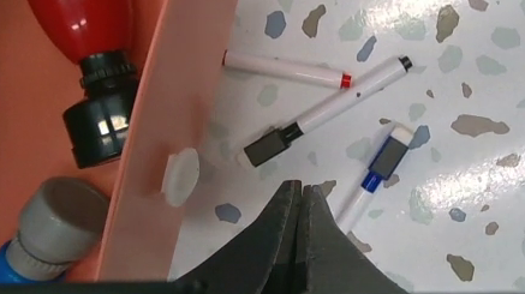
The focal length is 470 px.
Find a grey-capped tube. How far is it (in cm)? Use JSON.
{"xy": [51, 225], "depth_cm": 17.2}
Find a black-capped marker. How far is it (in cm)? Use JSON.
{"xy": [327, 111], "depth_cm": 26.3}
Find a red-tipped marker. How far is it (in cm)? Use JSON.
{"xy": [285, 70], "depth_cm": 26.5}
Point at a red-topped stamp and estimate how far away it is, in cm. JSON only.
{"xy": [81, 15], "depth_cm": 17.0}
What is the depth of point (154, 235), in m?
0.17
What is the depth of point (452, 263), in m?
0.27
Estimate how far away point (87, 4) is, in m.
0.17
